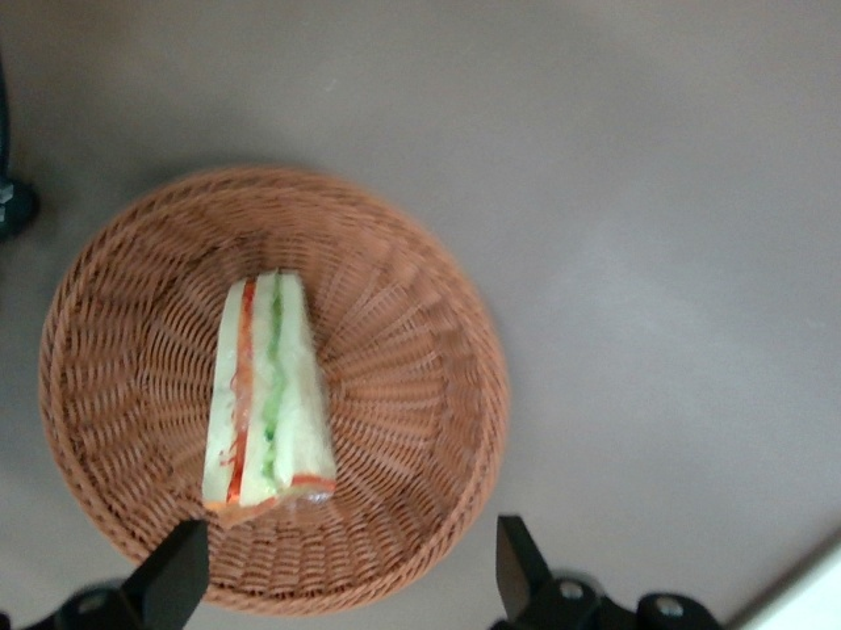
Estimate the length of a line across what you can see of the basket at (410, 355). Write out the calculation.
Actual size ≈ 28.6 cm
Opposite edges: (66, 277), (483, 504)
Size in the image = √((483 − 66)² + (504 − 277)²) = 475 px
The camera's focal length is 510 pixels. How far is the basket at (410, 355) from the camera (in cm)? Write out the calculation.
Depth = focal length × actual size / size in the image = 510 × 28.6 / 475 = 30.7 cm
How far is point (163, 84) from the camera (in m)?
0.326
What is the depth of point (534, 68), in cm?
32.1
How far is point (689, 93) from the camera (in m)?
0.321
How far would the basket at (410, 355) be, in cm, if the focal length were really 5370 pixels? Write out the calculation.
Depth = focal length × actual size / size in the image = 5370 × 28.6 / 475 = 323.3 cm
